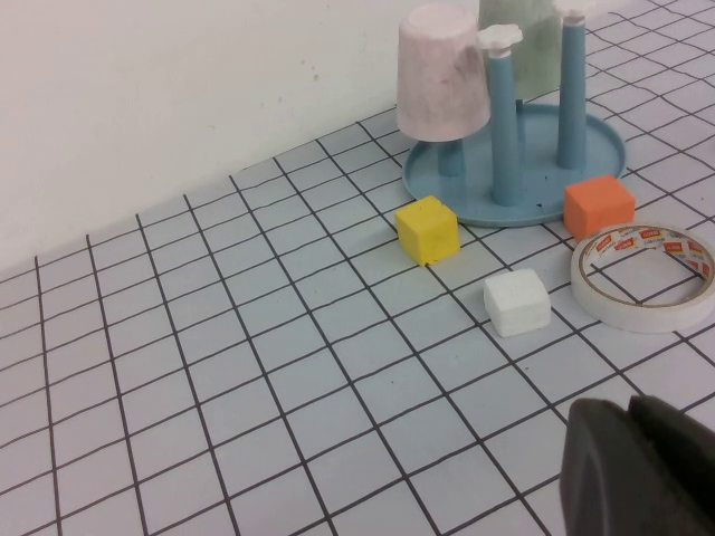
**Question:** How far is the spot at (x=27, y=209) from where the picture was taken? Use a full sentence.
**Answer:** The z-distance from the camera to the spot at (x=27, y=209) is 60.7 cm.

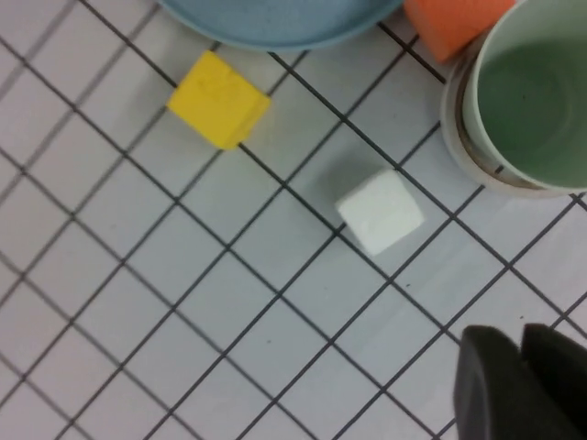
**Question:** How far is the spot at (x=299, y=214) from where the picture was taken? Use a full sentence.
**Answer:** The z-distance from the camera to the spot at (x=299, y=214) is 31.0 cm.

